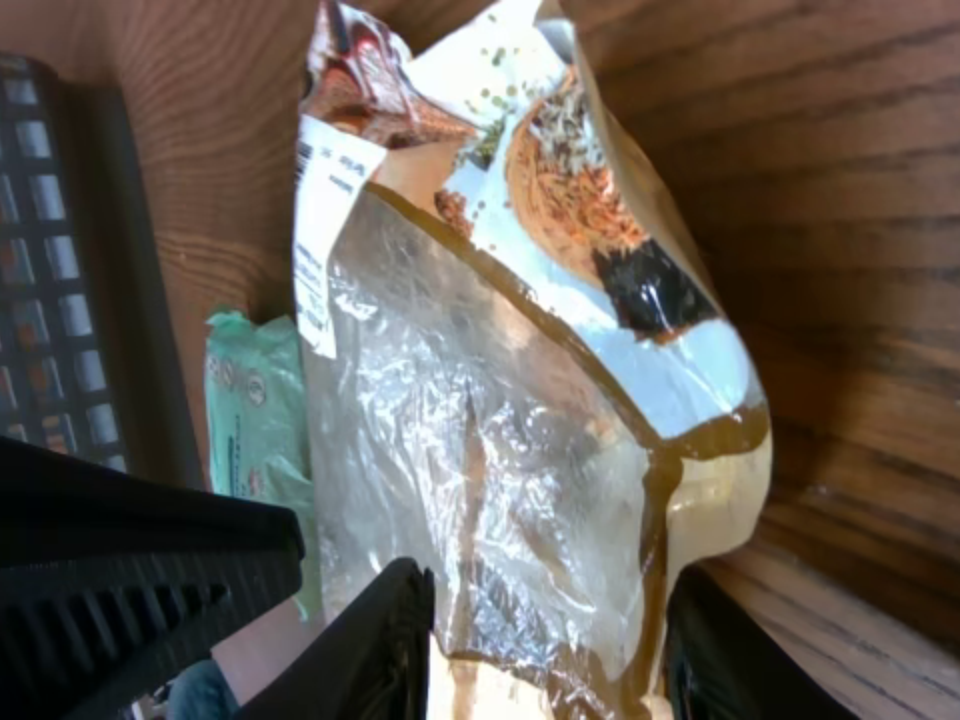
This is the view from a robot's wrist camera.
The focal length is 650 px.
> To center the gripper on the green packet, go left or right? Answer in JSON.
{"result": "left"}
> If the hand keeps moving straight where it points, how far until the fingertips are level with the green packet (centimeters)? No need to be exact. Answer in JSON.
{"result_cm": 14}
